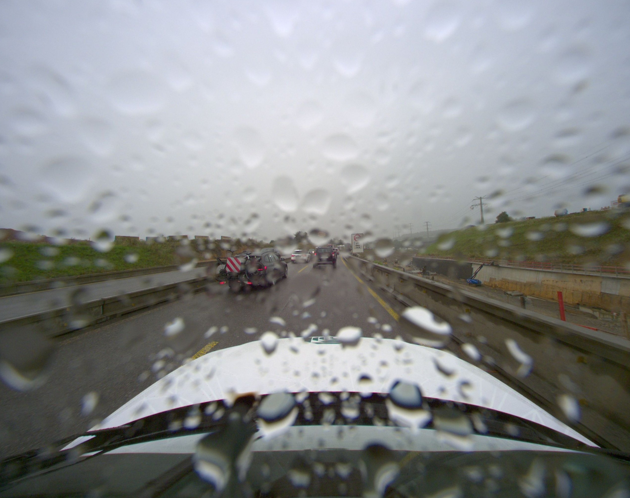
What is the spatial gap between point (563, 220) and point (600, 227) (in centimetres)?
1336

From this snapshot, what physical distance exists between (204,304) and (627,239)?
5840 centimetres

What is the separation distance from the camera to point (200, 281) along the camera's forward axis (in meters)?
7.75

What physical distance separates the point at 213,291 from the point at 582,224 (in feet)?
233

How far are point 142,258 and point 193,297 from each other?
2268 cm

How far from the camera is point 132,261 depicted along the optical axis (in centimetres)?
2411

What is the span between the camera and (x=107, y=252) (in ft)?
77.3

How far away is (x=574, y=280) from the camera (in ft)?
118

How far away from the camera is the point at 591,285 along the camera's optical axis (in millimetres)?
33331

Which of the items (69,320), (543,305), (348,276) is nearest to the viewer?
(69,320)

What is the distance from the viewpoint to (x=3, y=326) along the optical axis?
387 centimetres

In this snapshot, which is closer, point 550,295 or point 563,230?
point 550,295

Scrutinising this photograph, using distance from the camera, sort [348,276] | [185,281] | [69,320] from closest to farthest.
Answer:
1. [69,320]
2. [185,281]
3. [348,276]

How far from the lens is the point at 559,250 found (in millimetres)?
45287

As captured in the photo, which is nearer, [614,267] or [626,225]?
[614,267]

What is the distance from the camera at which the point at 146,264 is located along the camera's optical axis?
24.9m

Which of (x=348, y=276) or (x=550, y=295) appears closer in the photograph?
(x=348, y=276)

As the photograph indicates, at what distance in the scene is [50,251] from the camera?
63.0 ft

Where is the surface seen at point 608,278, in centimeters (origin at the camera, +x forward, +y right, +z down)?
(3122, 3947, 392)

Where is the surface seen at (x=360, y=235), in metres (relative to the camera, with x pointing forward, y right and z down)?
(25.17, 4.83, -1.39)

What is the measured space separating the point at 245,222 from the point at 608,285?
47.9 m

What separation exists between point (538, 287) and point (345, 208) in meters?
43.0

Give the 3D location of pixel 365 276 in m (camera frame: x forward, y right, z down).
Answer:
(24.90, 5.32, 2.77)
